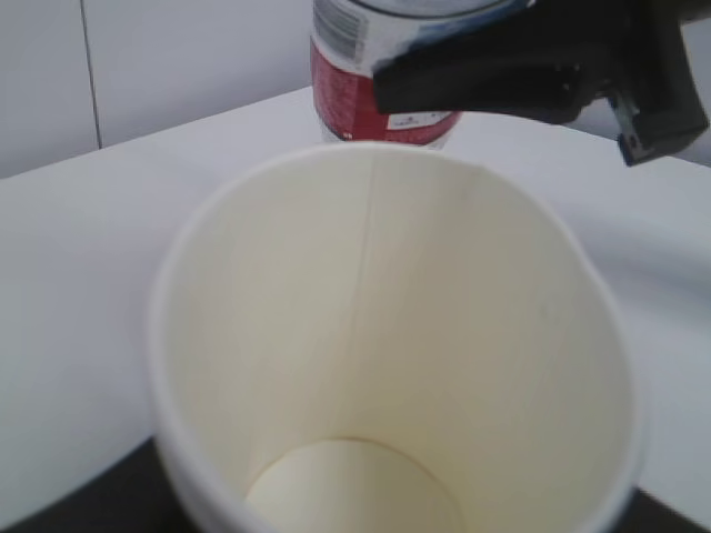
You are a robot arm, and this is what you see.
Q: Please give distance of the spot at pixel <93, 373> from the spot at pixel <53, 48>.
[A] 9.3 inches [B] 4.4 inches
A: [A] 9.3 inches
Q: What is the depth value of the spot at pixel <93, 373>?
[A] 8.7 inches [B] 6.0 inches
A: [A] 8.7 inches
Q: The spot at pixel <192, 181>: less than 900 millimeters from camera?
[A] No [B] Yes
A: [B] Yes
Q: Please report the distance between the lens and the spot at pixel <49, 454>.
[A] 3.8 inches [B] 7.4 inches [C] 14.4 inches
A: [B] 7.4 inches
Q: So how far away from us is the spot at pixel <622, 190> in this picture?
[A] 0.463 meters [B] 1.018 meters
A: [A] 0.463 meters
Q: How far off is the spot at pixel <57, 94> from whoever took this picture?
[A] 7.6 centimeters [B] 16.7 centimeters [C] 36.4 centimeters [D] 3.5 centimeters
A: [C] 36.4 centimeters
